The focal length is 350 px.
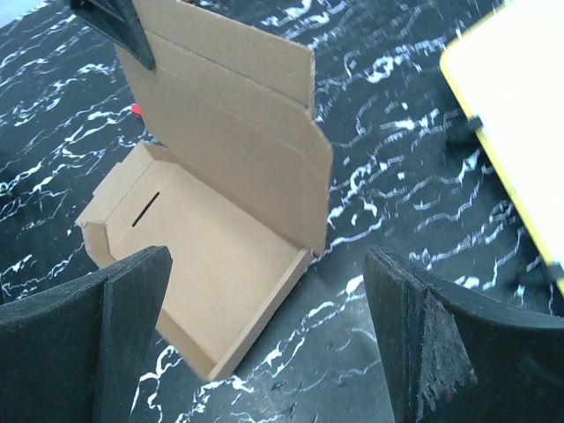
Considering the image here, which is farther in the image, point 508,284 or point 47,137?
point 47,137

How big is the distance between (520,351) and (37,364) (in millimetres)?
92

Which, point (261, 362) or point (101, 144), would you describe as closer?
point (261, 362)

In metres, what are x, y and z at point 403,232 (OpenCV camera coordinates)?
(0.116, 0.017, 0.333)

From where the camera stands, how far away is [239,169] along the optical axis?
0.287m

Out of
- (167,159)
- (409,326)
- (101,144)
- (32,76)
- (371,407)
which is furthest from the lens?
(32,76)

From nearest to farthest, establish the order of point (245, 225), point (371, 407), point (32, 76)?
point (371, 407), point (245, 225), point (32, 76)

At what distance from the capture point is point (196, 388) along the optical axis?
31.5 centimetres

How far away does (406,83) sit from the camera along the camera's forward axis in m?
0.402

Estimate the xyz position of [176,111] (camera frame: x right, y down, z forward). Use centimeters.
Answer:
(-9.3, -9.1, 30.3)

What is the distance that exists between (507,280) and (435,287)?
0.259 meters

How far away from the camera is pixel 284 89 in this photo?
0.193 m

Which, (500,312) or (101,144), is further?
(101,144)

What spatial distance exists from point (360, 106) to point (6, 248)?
0.467 metres

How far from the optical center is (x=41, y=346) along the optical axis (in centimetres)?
7.2

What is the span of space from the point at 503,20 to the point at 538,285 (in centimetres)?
24.9

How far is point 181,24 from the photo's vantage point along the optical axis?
0.749ft

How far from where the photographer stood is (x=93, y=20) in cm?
27.7

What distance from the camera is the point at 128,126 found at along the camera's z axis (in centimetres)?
46.8

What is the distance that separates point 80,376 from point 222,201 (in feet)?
0.970

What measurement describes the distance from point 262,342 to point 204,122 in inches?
7.95

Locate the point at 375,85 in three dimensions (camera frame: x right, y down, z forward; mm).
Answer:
(111, -154, 410)

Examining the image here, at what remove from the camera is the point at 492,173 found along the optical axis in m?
0.339
